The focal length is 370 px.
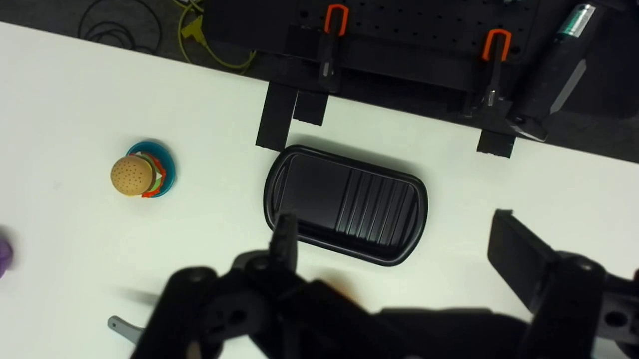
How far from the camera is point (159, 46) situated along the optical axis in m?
1.630

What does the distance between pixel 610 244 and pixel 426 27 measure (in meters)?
0.428

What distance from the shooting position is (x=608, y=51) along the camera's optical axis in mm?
481

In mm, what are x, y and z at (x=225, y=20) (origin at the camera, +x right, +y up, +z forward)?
(-147, 249, 566)

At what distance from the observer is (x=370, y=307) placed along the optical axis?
63.1 cm

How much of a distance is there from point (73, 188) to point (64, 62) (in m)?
0.226

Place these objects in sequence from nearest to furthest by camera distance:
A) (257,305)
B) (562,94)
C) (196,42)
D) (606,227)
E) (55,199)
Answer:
(257,305), (562,94), (606,227), (55,199), (196,42)

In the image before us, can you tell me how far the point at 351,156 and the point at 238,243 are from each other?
0.253m

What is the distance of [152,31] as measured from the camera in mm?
1625

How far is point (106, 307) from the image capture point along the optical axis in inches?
28.18

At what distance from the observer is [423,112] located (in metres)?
0.567

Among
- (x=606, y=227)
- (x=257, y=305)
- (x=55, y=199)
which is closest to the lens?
(x=257, y=305)

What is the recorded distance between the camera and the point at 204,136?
628 mm

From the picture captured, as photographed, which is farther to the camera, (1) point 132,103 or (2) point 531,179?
(1) point 132,103

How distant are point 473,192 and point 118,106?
24.33 inches

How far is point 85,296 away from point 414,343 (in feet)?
2.710

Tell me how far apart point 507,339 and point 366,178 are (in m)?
0.504

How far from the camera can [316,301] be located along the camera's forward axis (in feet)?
0.299

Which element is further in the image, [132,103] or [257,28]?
[132,103]

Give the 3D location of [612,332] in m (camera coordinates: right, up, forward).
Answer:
(0.090, -0.047, 0.113)

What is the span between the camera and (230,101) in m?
0.612

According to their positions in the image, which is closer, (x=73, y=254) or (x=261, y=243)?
(x=261, y=243)

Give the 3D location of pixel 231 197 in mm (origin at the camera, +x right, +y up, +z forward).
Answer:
(-155, -29, 638)
